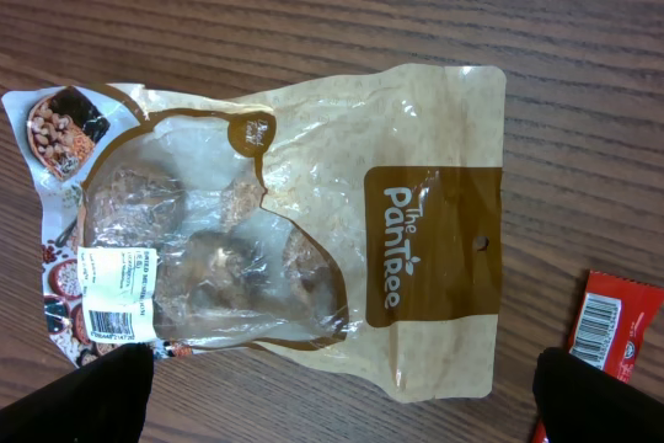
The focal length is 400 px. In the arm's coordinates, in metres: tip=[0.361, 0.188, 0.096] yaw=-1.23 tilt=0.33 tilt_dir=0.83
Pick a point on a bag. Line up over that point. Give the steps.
Bag: pixel (277, 222)
Spot straight below the gripper: (375, 276)
Gap right in the image ≈ -0.045 m
Gap up in the image ≈ 0.021 m
Image right, in the arm's axes = (cos(yaw), sin(yaw)) = (cos(-1.23), sin(-1.23)) = (0.334, -0.942)
Image up, in the arm's axes = (-sin(yaw), cos(yaw)) = (0.942, 0.334)
Move = gap right × image right + gap up × image up = -0.045 × (0.334, -0.942) + 0.021 × (0.942, 0.334) = (0.005, 0.049) m
Target = tip + move = (0.361, 0.188) + (0.005, 0.049) = (0.366, 0.237) m
Length of the move = √(0.005² + 0.049²) = 0.049 m
Lined up already (within 0.02 m)? 0.049 ≥ 0.02, so no
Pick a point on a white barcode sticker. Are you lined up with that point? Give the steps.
White barcode sticker: pixel (111, 293)
Spot straight below the gripper: (375, 276)
Gap right in the image ≈ -0.125 m
Gap up in the image ≈ -0.014 m
Image right, in the arm's axes = (cos(yaw), sin(yaw)) = (cos(-1.23), sin(-1.23)) = (0.334, -0.942)
Image up, in the arm's axes = (-sin(yaw), cos(yaw)) = (0.942, 0.334)
Move = gap right × image right + gap up × image up = -0.125 × (0.334, -0.942) + (-0.014) × (0.942, 0.334) = (-0.055, 0.113) m
Target = tip + move = (0.361, 0.188) + (-0.055, 0.113) = (0.306, 0.301) m
Length of the move = √((-0.055)² + 0.113²) = 0.126 m
Lined up (within 0.02 m)? 0.126 ≥ 0.02, so no
